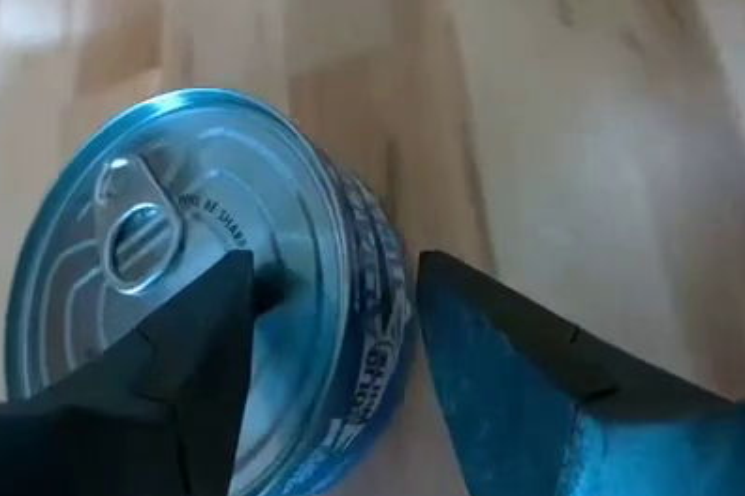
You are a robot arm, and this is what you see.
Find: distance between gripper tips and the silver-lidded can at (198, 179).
Around 3.4 centimeters
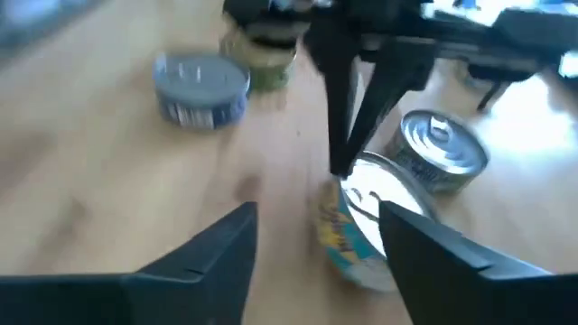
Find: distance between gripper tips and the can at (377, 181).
Around 8.6 centimeters
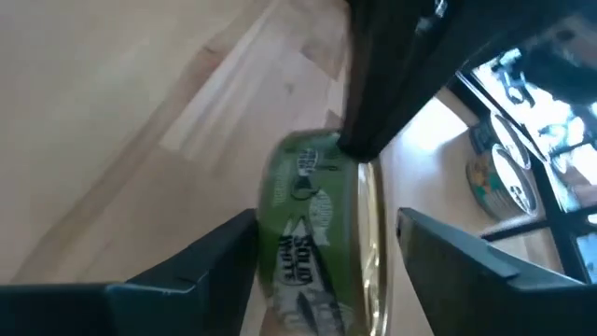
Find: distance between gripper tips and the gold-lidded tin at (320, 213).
Around 2.3 centimeters
